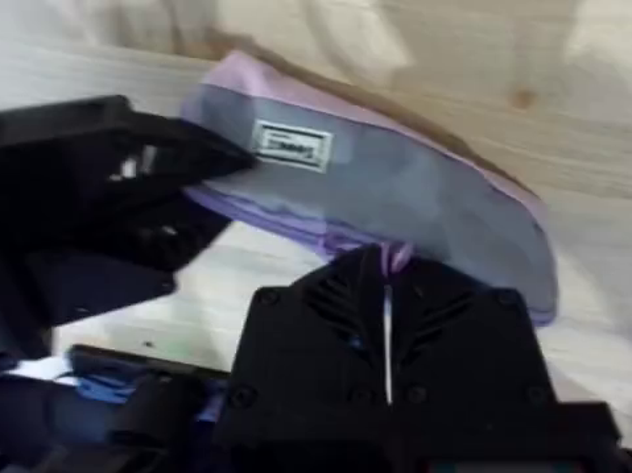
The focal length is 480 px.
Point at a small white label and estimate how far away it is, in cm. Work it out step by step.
Position in the image: (289, 145)
Edges: (253, 138), (328, 153)
Span in pixels = √((328 − 253)² + (153 − 138)²) = 76 px
True span ≈ 3.8 cm
Depth = focal length × true span / span in pixels = 480 × 3.8 / 76 = 24.0 cm
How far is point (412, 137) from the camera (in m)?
0.253
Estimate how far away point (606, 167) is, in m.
0.280
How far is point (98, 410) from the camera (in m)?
0.482
